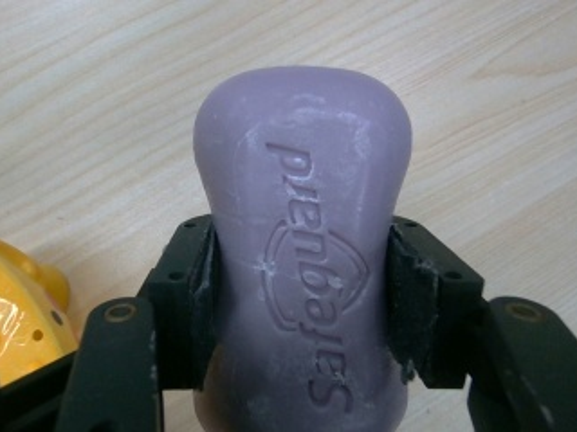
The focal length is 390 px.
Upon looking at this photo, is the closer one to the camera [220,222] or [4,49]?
[220,222]

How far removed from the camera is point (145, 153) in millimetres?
183

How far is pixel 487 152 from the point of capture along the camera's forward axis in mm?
204

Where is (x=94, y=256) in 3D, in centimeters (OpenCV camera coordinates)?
(-8.8, 1.8, 17.2)

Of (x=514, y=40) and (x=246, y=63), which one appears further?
(x=514, y=40)

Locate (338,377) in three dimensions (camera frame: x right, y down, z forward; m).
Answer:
(0.010, 0.033, 0.081)

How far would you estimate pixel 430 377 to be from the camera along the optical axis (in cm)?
7.6

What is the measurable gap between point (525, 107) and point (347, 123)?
6.96 inches

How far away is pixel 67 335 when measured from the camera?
123 mm

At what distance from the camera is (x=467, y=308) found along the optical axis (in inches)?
2.84

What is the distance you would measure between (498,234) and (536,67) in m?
0.10

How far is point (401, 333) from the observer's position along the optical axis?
84 mm

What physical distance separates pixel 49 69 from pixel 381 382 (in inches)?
7.95

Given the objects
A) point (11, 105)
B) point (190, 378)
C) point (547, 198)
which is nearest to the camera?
point (190, 378)

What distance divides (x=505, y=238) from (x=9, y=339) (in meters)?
0.22

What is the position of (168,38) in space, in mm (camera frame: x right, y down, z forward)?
(-61, -90, 195)

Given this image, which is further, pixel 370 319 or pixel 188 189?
pixel 188 189

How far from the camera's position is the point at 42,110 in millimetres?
181

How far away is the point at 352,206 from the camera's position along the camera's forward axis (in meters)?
0.08

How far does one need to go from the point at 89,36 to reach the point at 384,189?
0.596 feet

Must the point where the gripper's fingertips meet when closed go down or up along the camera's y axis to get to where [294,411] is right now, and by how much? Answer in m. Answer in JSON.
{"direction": "down", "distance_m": 0.033}

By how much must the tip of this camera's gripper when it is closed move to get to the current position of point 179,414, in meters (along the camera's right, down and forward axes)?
(-0.050, 0.078, 0.051)

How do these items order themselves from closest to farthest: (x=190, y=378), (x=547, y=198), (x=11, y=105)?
(x=190, y=378), (x=11, y=105), (x=547, y=198)

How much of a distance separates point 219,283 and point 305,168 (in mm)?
33

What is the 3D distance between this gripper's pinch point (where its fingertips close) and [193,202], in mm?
84

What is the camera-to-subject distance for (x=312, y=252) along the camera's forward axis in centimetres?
8.2

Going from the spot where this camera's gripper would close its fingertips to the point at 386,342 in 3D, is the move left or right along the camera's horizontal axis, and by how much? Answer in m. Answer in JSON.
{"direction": "right", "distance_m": 0.019}
